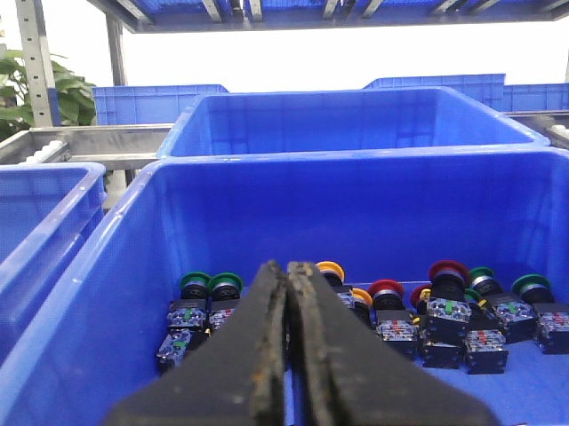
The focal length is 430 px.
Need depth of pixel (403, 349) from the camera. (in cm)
Approx. 40.0 centimeters.
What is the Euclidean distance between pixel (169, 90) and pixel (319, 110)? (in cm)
Approx. 80.1 centimeters.
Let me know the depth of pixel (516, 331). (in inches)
Approx. 16.4 inches.
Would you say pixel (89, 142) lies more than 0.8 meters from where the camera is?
Yes.
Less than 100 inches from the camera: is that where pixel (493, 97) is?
Yes.
